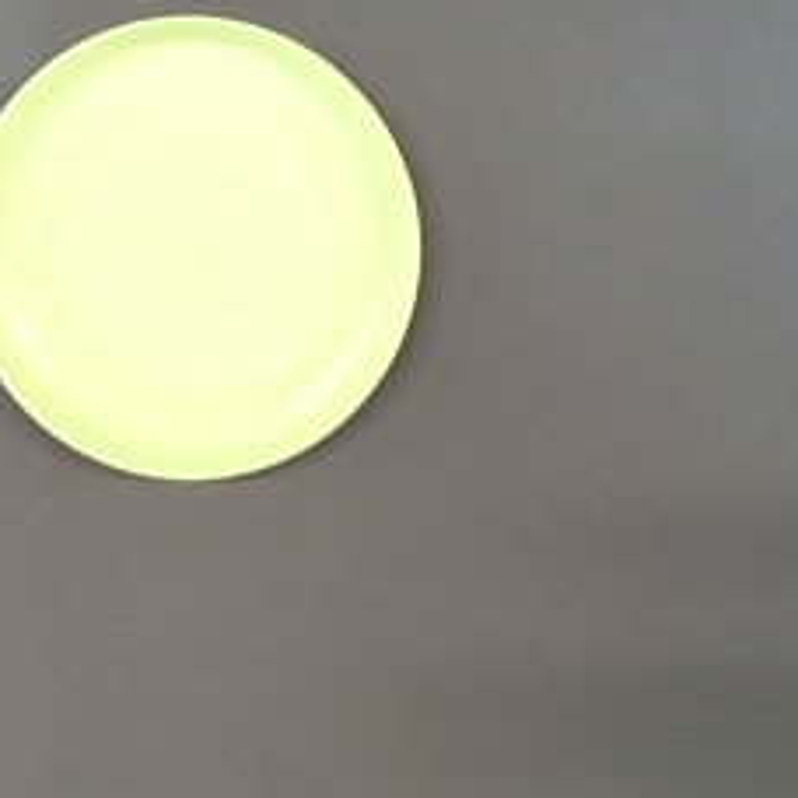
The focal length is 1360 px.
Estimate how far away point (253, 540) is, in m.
0.572
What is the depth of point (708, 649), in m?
0.573
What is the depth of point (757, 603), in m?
0.570
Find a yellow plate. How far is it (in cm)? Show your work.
Pixel: (187, 236)
Opposite edges: (189, 15), (189, 477)
Size in pixels = 477 - 15 = 462 px
Actual size ≈ 18.5 cm
Depth = focal length × actual size / size in pixels = 1360 × 18.5 / 462 = 54.5 cm
